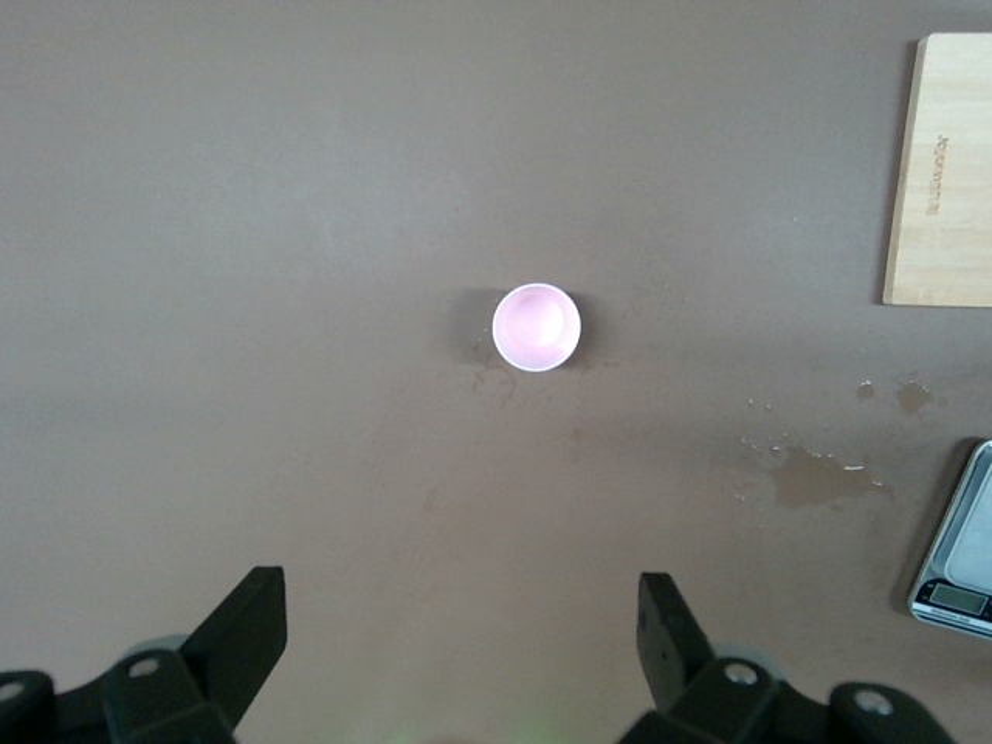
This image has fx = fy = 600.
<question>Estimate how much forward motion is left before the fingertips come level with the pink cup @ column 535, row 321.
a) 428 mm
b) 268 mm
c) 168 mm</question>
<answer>a</answer>
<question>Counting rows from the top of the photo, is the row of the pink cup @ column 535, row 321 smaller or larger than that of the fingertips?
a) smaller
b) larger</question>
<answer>a</answer>
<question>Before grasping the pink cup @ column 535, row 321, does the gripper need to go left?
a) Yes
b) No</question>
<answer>b</answer>
